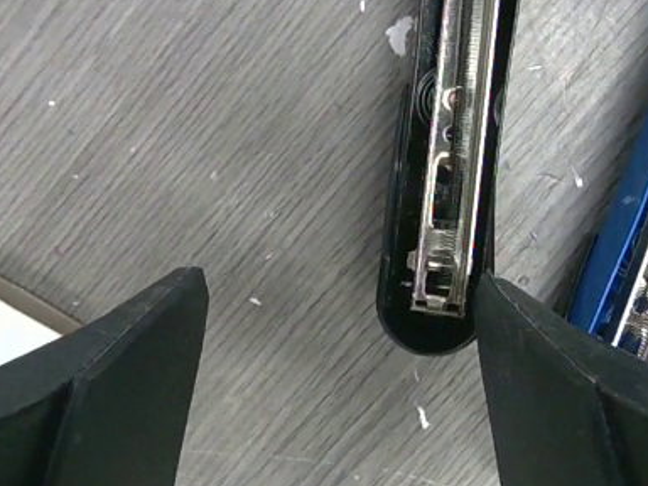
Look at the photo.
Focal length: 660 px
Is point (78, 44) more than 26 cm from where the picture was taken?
no
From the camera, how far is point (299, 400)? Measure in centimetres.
about 19 cm
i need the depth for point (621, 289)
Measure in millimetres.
about 157 mm
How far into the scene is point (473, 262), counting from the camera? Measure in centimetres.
about 16 cm
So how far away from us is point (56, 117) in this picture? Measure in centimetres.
about 18 cm
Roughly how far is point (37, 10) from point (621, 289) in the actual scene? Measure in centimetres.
about 17 cm
